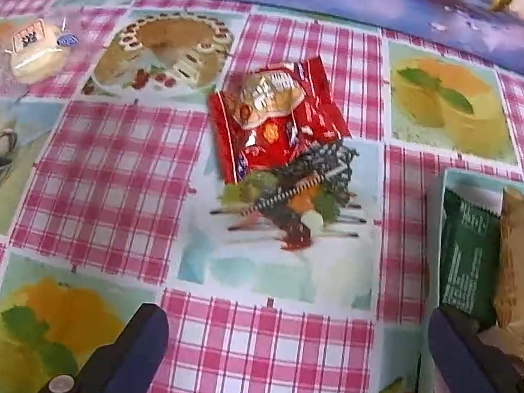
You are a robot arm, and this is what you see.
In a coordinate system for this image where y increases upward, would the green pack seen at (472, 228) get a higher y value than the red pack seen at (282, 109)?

no

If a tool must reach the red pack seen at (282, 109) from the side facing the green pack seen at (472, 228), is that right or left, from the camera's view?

right

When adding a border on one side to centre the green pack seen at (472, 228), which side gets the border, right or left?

right

